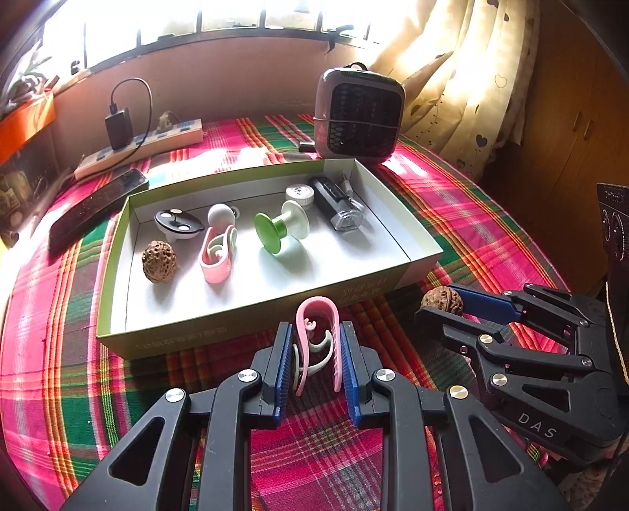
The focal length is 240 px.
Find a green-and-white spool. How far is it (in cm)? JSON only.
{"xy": [279, 228], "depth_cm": 17.6}
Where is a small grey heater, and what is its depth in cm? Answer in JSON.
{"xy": [357, 114], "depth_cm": 25.5}
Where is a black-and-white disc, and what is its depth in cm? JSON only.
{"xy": [179, 224], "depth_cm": 17.6}
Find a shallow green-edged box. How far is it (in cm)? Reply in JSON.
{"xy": [247, 317], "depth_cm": 12.8}
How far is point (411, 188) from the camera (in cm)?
29.5
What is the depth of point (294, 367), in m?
0.107
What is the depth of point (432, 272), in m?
0.200
